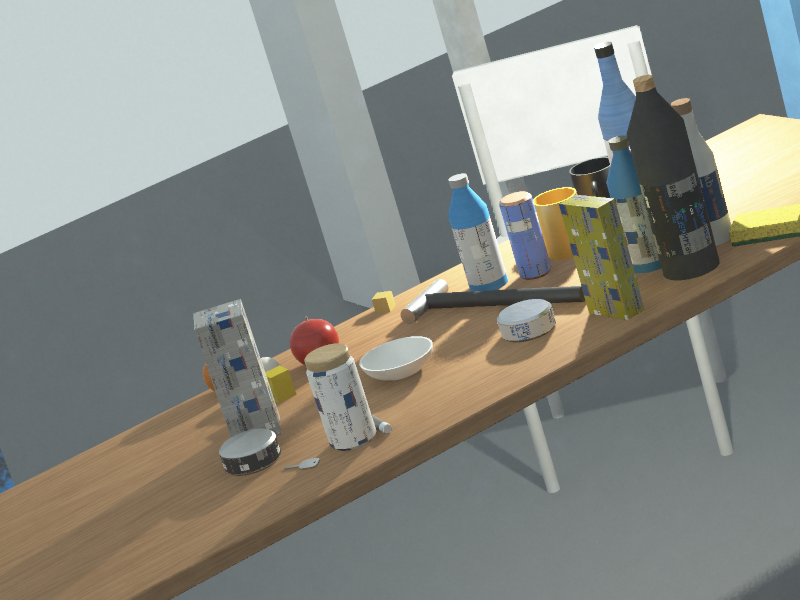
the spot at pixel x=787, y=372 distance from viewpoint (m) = 5.2
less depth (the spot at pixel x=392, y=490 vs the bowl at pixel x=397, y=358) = bowl at pixel x=397, y=358
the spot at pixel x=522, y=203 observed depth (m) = 3.7
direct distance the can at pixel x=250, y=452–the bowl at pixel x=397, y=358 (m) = 0.3
